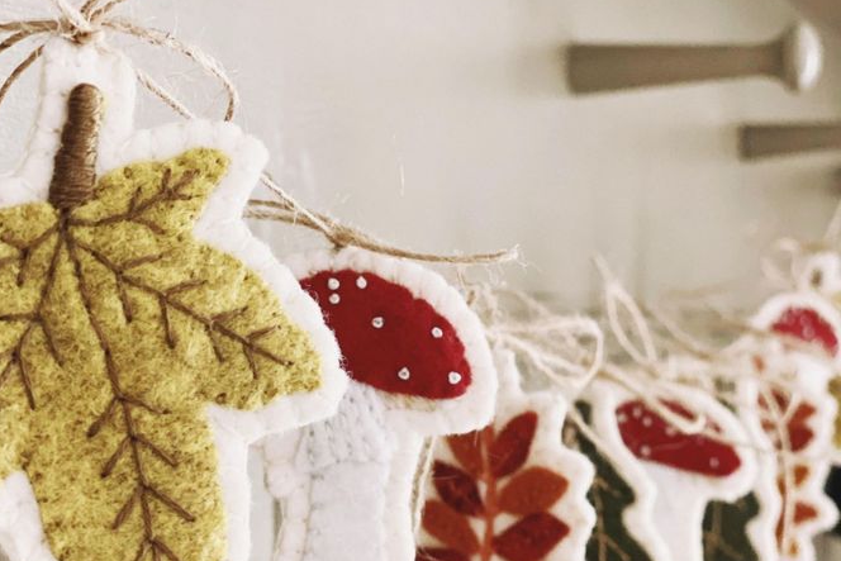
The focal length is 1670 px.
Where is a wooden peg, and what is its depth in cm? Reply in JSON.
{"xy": [697, 63], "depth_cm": 49.2}
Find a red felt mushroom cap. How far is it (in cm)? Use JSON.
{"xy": [390, 334], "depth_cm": 31.9}
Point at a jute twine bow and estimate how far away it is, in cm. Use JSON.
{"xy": [642, 357], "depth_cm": 47.8}
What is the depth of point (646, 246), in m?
0.562
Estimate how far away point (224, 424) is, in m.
0.291
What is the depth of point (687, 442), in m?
0.450
